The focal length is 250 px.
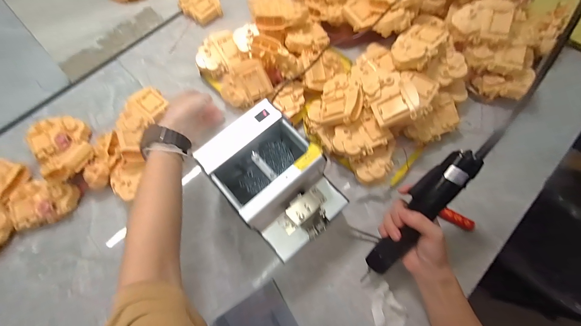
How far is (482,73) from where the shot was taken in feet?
1.507

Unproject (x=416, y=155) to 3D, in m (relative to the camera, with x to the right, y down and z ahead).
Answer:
(0.226, -0.014, 0.443)

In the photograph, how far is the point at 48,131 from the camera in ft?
1.486

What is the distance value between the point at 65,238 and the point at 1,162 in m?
0.186

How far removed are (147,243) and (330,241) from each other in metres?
0.271

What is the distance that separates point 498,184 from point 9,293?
84.0cm

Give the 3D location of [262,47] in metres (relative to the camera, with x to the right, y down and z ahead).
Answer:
(-0.046, -0.195, 0.414)

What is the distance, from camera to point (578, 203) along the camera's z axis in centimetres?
69.2

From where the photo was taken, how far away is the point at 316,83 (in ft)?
1.527

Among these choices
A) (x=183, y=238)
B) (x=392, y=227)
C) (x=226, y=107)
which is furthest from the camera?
(x=226, y=107)

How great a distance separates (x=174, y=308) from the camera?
0.228 meters

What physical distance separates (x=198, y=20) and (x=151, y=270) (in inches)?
20.95

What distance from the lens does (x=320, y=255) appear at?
0.405 meters

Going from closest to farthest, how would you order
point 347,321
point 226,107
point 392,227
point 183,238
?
1. point 392,227
2. point 347,321
3. point 183,238
4. point 226,107

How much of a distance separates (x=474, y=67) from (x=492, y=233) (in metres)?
0.302

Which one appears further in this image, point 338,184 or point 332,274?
point 338,184

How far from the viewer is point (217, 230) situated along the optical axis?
0.416m

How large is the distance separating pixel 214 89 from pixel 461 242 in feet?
1.743

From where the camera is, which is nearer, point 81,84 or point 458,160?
point 458,160

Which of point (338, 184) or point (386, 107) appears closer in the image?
point (386, 107)

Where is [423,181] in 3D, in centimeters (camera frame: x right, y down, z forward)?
(17.7, 2.5, 32.9)

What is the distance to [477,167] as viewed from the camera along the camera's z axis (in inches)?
11.79

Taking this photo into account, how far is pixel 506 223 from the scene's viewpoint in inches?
16.10
